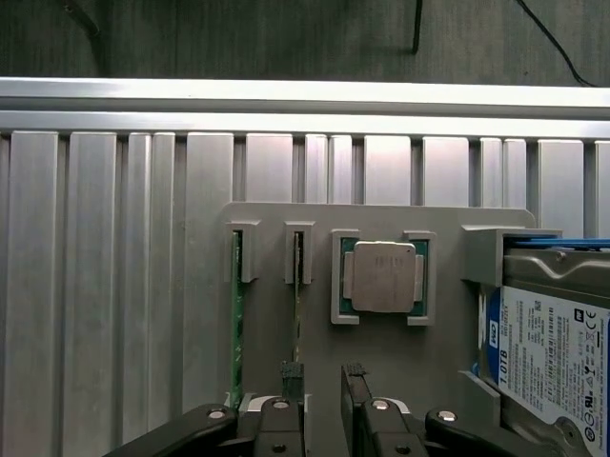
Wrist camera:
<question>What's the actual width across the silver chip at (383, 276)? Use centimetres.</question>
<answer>3.8cm.</answer>
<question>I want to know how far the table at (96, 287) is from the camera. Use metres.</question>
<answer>0.250m.</answer>
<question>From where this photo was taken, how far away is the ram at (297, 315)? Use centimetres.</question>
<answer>22.5cm.</answer>
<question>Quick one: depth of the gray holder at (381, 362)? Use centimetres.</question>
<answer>24.3cm.</answer>
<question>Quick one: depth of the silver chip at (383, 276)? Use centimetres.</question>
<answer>23.0cm.</answer>
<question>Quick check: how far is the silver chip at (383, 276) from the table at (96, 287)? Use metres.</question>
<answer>0.189m.</answer>
